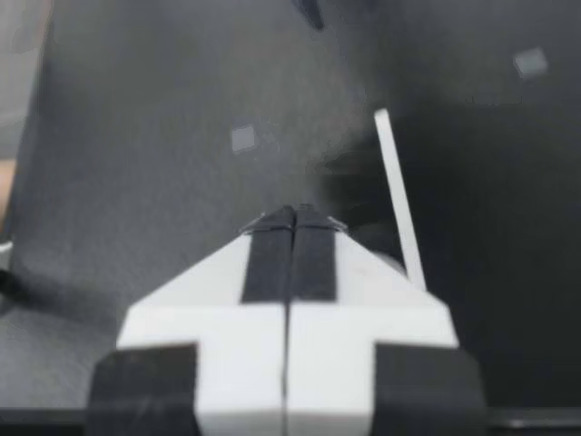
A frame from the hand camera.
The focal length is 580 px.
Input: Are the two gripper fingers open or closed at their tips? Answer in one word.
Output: Closed
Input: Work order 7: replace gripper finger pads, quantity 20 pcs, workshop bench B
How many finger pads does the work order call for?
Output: 20 pcs
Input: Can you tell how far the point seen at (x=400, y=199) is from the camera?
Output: 377 mm.
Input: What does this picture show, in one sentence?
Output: A black and white two-fingered gripper points over a dark surface with a thin white stick-like object and a couple of small pale squares on it.
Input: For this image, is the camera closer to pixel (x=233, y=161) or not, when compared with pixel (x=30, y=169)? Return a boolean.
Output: true
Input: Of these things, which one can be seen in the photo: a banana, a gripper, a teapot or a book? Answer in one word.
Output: Gripper
